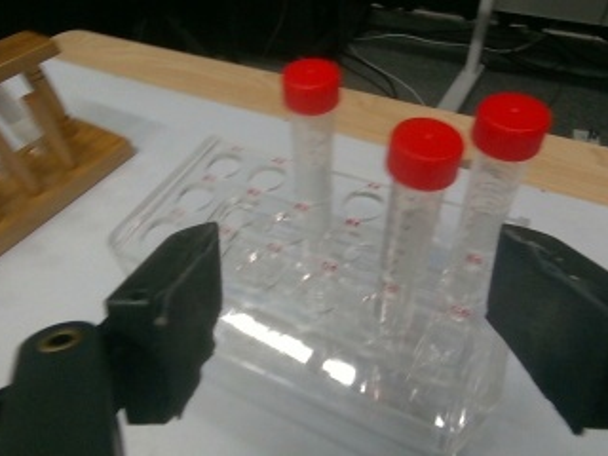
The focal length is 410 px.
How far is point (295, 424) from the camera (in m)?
0.186
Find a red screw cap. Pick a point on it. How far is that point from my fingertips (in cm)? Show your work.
Where the fingertips would meet: at (347, 251), depth: about 11.2 cm
Red screw cap: at (310, 75), depth: about 14.1 cm
Ahead = object depth - fingertip depth = 14.1 - 11.2 = 2.9 cm
Right of the fingertips: about -1.0 cm
Down from the fingertips: about -5.9 cm
Distance = sqrt(ahead^2 + right^2 + down^2) = sqrt(2.9^2 + (-1.0)^2 + (-5.9)^2) = 6.6 cm
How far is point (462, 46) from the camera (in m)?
1.736
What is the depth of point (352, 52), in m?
1.752
